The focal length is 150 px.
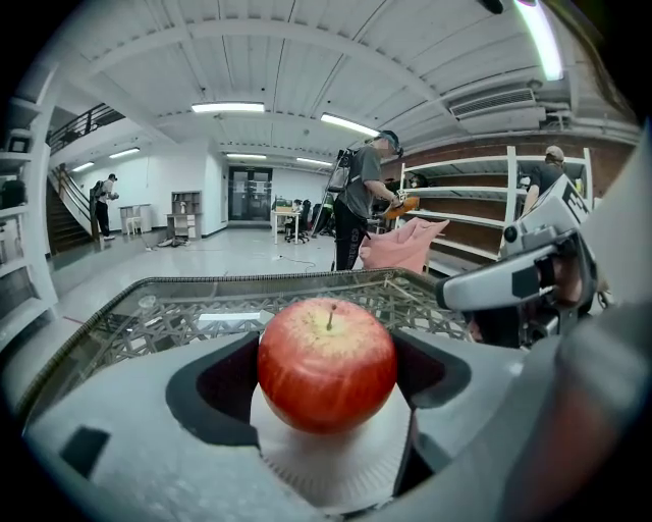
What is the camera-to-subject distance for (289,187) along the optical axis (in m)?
5.52

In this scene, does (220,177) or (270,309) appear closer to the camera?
(270,309)

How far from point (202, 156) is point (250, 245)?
308.4cm

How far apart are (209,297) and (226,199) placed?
6.71 metres

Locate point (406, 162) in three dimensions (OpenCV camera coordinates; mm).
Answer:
(2147, -2544, 3468)

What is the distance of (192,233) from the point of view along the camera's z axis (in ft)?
10.96

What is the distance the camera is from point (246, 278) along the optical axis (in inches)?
11.27

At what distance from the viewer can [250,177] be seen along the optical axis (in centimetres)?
529.0

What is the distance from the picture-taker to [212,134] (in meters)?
3.03

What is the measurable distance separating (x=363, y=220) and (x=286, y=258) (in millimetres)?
1714

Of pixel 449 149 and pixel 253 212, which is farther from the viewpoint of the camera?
pixel 253 212

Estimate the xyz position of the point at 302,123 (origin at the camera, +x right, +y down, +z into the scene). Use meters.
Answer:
(-0.561, -3.041, 2.827)

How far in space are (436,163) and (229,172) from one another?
673.5cm

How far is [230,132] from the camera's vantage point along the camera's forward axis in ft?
10.27

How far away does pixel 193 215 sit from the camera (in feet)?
10.69

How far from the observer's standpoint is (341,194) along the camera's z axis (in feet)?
4.23

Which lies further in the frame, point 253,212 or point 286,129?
point 253,212
